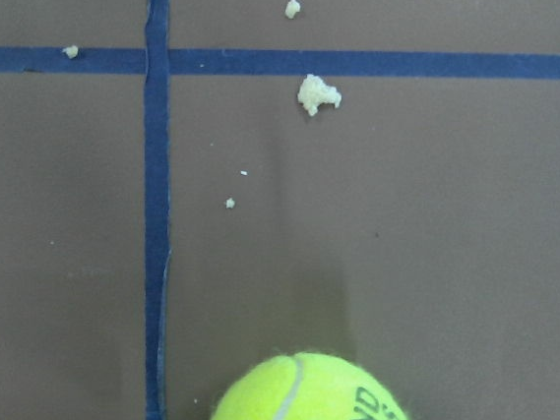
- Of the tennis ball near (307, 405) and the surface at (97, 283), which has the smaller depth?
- the tennis ball near (307, 405)
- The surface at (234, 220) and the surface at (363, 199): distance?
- about 5.2 cm
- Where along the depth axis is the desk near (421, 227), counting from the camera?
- about 18.3 cm
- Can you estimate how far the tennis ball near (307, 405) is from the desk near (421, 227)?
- about 8.7 cm
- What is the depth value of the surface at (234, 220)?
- about 17.9 cm
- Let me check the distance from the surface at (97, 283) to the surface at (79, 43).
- about 9.3 cm
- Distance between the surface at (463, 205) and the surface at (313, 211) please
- about 6.0 cm
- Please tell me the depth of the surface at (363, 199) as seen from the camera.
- about 18.2 cm
